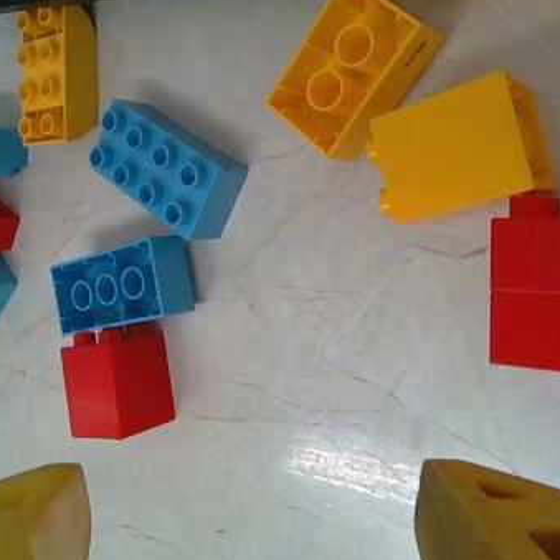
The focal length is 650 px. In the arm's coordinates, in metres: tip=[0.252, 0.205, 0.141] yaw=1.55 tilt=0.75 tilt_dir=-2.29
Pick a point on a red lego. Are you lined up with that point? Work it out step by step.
Red lego: at (559, 288)
Spot straight below the gripper: (496, 363)
Error right in the image ~ 0.023 m
Error up in the image ~ 0.025 m
Image right, in the arm's axes = (cos(yaw), sin(yaw)) = (cos(1.55), sin(1.55)) = (0.021, 1.000)
Image up, in the arm's axes = (-sin(yaw), cos(yaw)) = (-1.000, 0.021)
Move = error right * image right + error up * image up = 0.023 * (0.021, 1.000) + 0.025 * (-1.000, 0.021) = (-0.025, 0.024) m
New position = tip + move = (0.252, 0.205) + (-0.025, 0.024) = (0.227, 0.229) m
Distance to move = sqrt((-0.025)**2 + 0.024**2) = 0.035 m
Lined up (within 0.02 m)? 0.035 >= 0.02, so no
